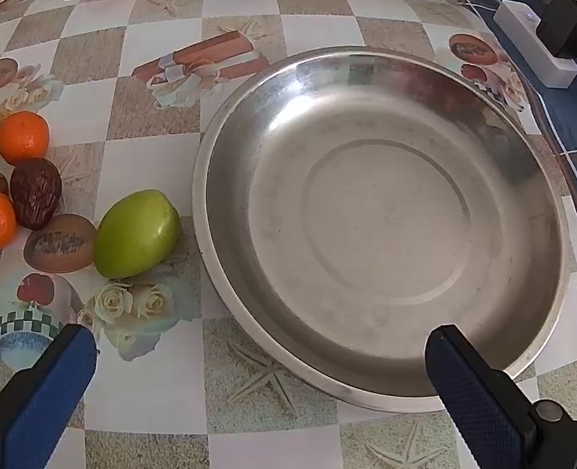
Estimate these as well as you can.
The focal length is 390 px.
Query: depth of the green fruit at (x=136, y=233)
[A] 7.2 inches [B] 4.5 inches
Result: [A]
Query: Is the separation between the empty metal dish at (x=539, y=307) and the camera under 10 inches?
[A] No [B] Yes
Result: [B]
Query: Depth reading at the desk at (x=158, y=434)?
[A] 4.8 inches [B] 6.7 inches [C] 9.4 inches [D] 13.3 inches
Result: [B]
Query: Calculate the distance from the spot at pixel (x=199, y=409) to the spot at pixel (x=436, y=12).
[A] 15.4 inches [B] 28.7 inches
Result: [A]
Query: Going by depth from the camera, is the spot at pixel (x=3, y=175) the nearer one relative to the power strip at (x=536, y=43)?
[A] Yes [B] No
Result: [A]
